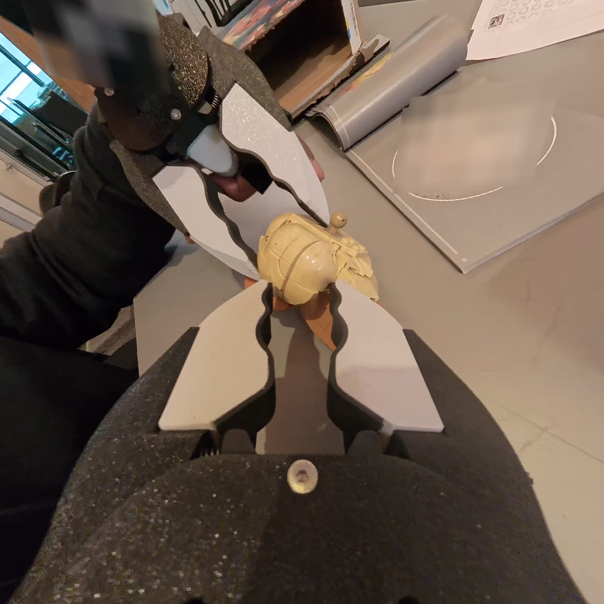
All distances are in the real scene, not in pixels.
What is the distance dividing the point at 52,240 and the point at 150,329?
5.30 inches

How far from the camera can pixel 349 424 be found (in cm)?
7.2

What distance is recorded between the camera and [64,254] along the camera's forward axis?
0.28 m

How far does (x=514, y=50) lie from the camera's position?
0.741 ft

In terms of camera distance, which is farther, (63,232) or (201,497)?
(63,232)

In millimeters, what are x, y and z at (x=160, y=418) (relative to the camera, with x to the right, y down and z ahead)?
(-35, 29, 63)

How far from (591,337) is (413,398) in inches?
4.87

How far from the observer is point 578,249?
0.14m

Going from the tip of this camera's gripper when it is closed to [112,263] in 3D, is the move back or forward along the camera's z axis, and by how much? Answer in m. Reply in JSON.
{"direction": "forward", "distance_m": 0.148}

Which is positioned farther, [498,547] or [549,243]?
[549,243]

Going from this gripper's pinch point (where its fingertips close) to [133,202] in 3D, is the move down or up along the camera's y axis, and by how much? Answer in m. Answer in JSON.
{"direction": "up", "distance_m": 0.090}

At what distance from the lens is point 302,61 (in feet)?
1.43

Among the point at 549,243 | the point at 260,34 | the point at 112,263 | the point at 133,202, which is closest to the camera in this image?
the point at 549,243

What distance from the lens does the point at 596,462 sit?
0.349 feet

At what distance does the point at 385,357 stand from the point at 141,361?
0.945 ft

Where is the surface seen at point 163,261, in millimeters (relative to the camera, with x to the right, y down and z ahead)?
(-188, -54, 344)

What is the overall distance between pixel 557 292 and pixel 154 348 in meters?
0.34

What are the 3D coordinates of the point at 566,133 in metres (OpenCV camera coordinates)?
(0.179, -0.114, 0.171)

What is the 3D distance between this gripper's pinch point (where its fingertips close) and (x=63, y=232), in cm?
28.6

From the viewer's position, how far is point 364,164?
0.25 metres

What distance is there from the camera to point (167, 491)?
0.155ft

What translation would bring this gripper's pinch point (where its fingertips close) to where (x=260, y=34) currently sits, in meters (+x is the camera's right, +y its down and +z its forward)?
(-0.056, -0.352, 0.198)

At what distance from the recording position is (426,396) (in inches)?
2.76

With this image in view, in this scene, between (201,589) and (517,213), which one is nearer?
(201,589)

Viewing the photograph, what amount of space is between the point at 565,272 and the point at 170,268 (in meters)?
0.38

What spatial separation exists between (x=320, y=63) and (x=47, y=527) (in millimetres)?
606

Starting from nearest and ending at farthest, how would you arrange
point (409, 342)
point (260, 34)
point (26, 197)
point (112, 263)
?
point (409, 342)
point (112, 263)
point (260, 34)
point (26, 197)
